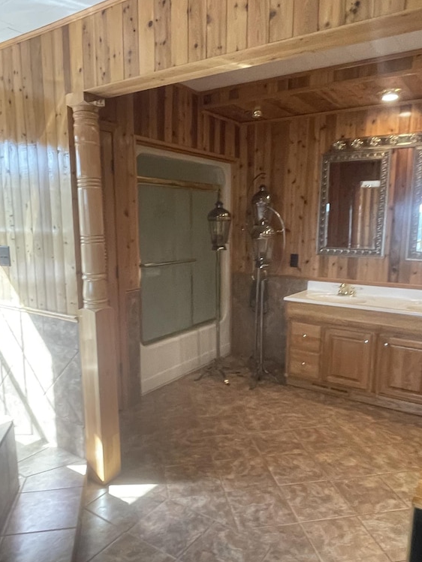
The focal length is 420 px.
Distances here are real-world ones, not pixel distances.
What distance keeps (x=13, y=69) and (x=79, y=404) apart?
79.9 inches

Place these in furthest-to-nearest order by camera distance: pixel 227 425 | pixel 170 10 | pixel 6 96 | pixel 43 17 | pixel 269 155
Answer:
pixel 269 155, pixel 227 425, pixel 6 96, pixel 43 17, pixel 170 10

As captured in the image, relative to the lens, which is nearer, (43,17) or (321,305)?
(43,17)

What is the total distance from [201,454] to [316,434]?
86 cm

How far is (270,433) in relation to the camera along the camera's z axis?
118 inches

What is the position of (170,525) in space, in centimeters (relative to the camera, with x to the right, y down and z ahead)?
(-20, 124, 209)

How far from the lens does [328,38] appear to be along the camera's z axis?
1.51 m

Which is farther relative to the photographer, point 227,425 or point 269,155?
point 269,155

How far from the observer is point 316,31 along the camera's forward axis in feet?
4.80

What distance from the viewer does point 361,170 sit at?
3.76 meters

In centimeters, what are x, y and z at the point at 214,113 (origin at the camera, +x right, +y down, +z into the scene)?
(3, -158, 398)

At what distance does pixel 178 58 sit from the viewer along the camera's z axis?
1.80m

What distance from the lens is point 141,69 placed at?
1.92m

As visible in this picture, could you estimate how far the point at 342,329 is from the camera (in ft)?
11.4

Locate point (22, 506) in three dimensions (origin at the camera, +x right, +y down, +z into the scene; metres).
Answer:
(-0.97, 1.16, 2.13)

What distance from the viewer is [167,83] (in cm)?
202

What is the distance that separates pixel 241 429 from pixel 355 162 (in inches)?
99.9

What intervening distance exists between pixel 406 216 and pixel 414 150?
0.55 meters

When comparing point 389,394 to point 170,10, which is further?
point 389,394

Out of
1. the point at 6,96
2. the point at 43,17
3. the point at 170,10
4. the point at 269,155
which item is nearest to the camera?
the point at 170,10

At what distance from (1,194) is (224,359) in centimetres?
278

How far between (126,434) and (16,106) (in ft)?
7.43

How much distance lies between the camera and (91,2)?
203 cm
